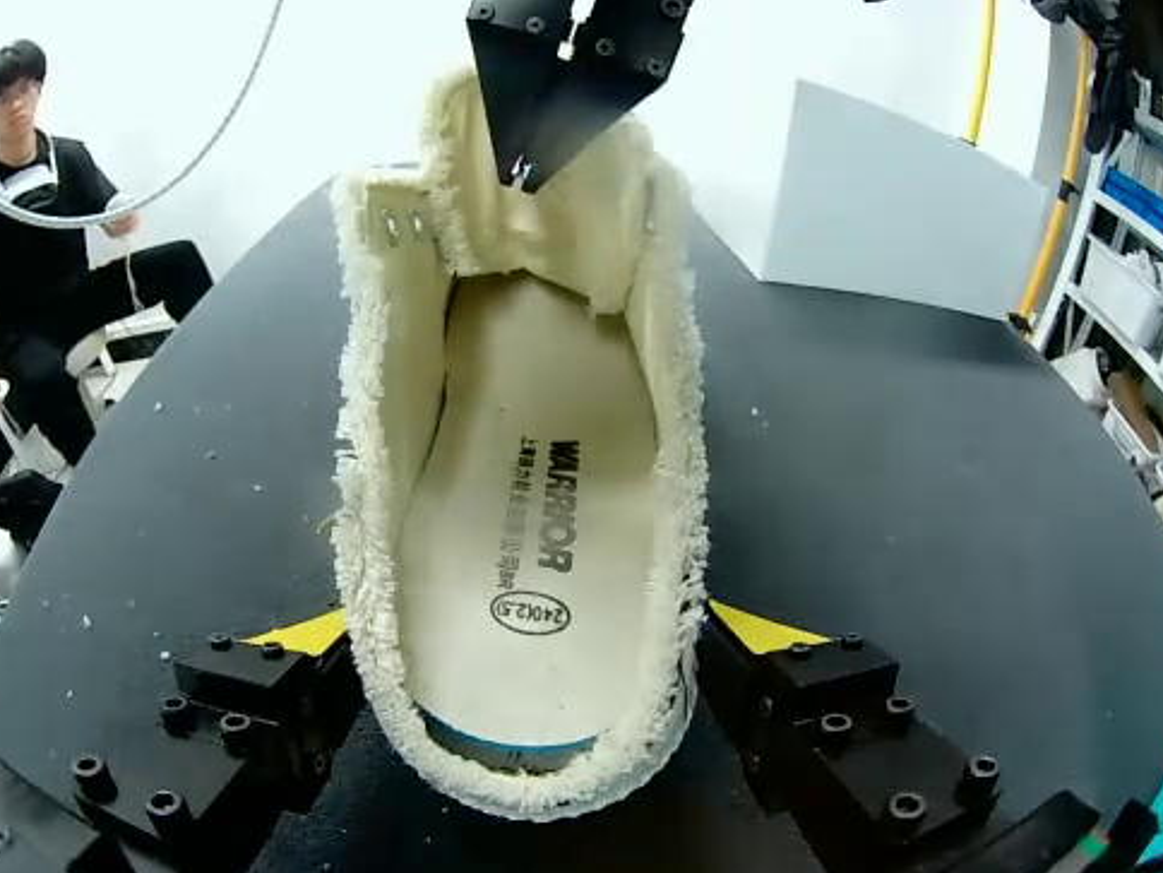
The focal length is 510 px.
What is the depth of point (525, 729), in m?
0.08
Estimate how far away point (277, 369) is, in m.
0.22
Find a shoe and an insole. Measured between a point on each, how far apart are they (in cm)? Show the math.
Shoe: pixel (525, 474), depth ≈ 12.5 cm
Insole: pixel (525, 537), depth ≈ 11.3 cm
Gap in the image plane ≈ 1.3 cm
Depth gap = 12.5 - 11.3 = 1.2 cm
Total distance = √(gap in the image plane² + depth gap²) = √(1.3² + 1.2²) = 1.8 cm
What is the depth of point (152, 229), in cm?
124.3
